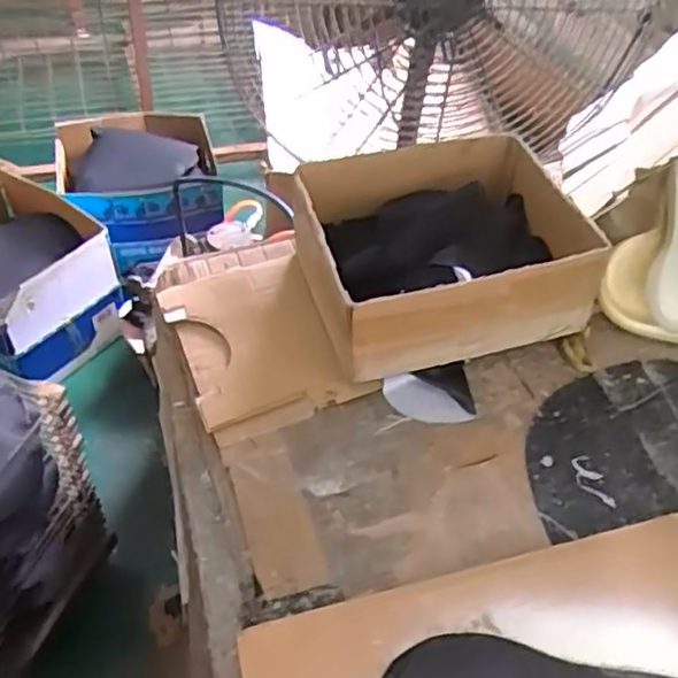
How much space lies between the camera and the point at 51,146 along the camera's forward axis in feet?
7.495

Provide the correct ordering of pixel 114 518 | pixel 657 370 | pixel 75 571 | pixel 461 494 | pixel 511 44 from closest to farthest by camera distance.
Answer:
1. pixel 461 494
2. pixel 657 370
3. pixel 511 44
4. pixel 75 571
5. pixel 114 518

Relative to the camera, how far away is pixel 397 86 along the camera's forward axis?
1229 millimetres

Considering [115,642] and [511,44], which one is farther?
[115,642]

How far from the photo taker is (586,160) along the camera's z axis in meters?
1.183

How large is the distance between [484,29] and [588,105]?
11.91 inches

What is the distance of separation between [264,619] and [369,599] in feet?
0.348

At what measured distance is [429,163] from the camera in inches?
39.86

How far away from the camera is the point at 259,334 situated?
93.6cm

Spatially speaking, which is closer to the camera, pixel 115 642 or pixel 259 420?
pixel 259 420

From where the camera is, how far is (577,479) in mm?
816

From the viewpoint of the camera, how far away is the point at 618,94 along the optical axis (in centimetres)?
120.9

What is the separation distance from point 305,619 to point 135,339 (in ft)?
4.252

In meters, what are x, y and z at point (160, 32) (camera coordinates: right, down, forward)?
(-0.631, -1.081, 2.541)

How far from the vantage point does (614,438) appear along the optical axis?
85.7 centimetres

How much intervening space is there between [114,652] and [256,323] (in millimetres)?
872

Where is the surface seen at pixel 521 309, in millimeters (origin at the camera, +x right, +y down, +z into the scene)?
(216, -35, 854)

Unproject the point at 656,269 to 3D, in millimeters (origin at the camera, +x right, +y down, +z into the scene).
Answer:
(404, -88, 915)

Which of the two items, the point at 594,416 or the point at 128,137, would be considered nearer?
the point at 594,416

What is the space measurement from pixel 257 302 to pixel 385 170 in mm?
257

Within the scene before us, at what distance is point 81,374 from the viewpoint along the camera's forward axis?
2.023 metres

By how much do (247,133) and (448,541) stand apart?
7.752ft

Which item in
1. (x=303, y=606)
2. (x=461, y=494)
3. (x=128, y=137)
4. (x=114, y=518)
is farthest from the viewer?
(x=128, y=137)
